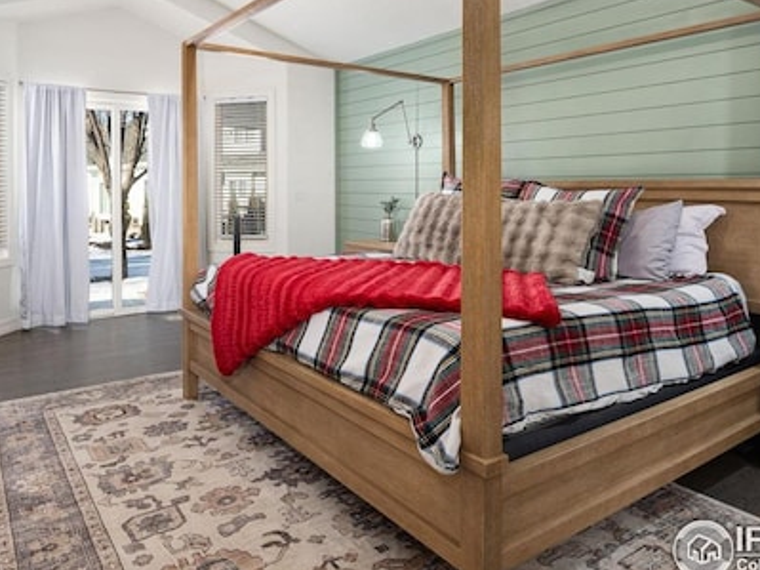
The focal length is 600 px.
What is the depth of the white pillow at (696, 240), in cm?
295.3
